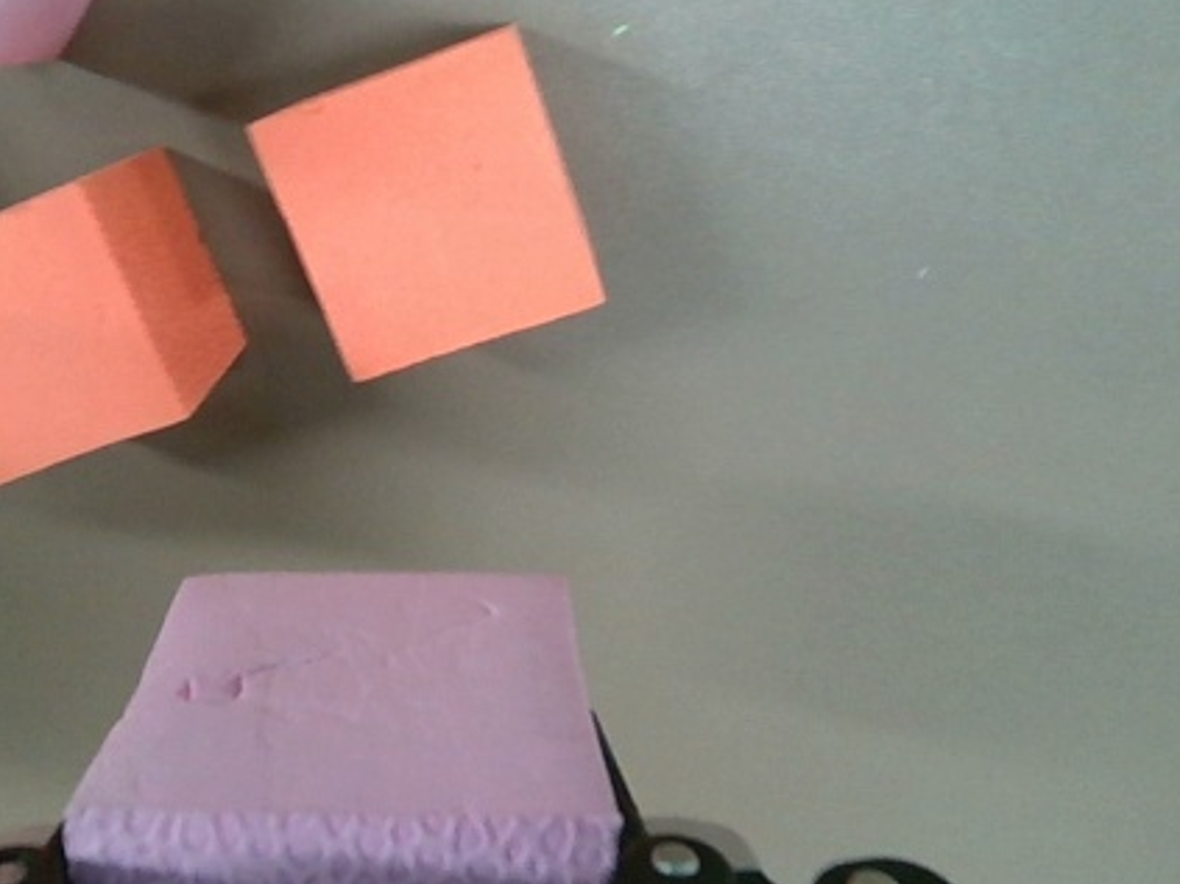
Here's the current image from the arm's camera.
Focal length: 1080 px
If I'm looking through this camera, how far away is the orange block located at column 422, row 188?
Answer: about 23.3 cm
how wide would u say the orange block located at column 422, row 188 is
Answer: about 6.0 cm
